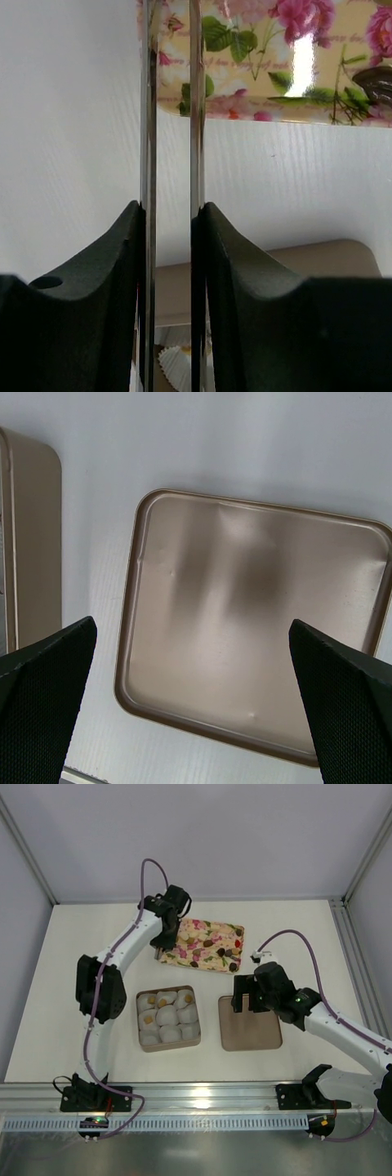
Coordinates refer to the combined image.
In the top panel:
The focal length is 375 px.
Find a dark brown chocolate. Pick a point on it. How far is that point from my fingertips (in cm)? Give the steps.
Where the fingertips would meet: pixel (172, 211), depth ≈ 14.9 cm
Dark brown chocolate: pixel (382, 85), depth ≈ 19.8 cm
Ahead = object depth - fingertip depth = 19.8 - 14.9 = 4.9 cm
Right of the fingertips ≈ 11.2 cm
Down from the fingertips ≈ -6.1 cm
Distance = sqrt(ahead^2 + right^2 + down^2) = sqrt(4.9^2 + 11.2^2 + (-6.1)^2) = 13.7 cm
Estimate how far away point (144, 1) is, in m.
0.20
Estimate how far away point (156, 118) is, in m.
0.25
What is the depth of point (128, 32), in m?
0.23
